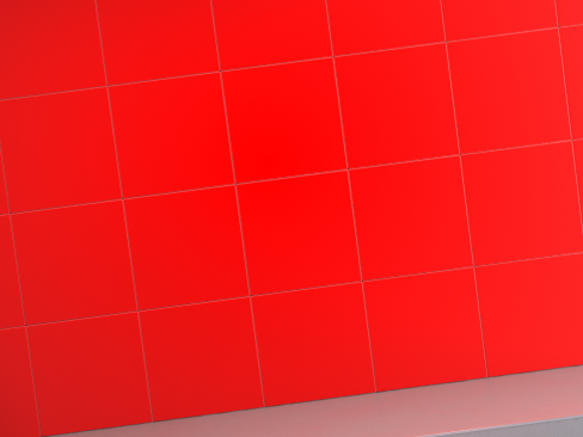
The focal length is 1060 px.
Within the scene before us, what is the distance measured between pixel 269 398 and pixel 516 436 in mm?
1212

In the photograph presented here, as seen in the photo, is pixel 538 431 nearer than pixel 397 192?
Yes

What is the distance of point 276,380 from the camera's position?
15.5 feet

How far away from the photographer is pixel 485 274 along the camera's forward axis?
4.71 meters

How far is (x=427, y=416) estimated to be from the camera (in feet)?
13.8

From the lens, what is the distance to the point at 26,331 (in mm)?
4675

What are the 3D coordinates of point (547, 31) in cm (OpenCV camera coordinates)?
(113, -82, 465)

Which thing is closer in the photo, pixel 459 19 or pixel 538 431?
pixel 538 431

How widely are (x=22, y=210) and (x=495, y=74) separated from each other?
2.16 meters

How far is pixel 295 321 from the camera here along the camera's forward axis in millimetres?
4701

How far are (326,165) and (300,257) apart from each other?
1.39 ft

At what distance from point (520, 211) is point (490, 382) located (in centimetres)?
76

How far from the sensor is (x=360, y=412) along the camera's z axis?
4406 mm

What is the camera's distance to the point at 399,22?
15.2 ft

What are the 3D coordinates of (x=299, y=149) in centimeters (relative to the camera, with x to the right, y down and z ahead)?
(3, -30, 466)

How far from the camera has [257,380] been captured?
185 inches

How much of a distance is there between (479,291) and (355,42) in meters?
1.23

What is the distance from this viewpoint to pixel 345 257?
4.69 meters

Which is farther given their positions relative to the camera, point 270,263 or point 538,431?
point 270,263

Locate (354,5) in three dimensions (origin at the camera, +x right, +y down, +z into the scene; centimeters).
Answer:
(27, -93, 463)

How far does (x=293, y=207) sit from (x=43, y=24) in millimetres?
1353
